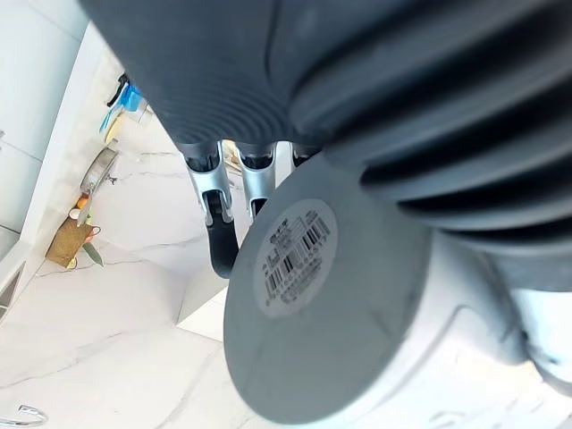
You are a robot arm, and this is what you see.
[request] Is the point at <494, 315> more distant from the camera than 5 inches? (yes/no)
[reply] no
[request] Measure how far the point at <356, 72> and the point at <439, 249> are from each other. Measure in inches. Number only.
[reply] 1.7
[request] So how far away from us is the point at <356, 72> in this picture in inches? Number only.
[reply] 2.2
[request] Need depth of the point at <439, 399> from the camera. Measure in inches. Number only.
[reply] 2.5
[request] Is the point at <536, 371> less than 2 inches from the camera? (yes/no)
[reply] no
[request] Give me the direct distance from the point at <439, 399> to the point at <334, 307>. Measure in inches. Number only.
[reply] 1.3
[request] Distance of the point at <334, 307> from the lens in inches? Number only.
[reply] 3.0
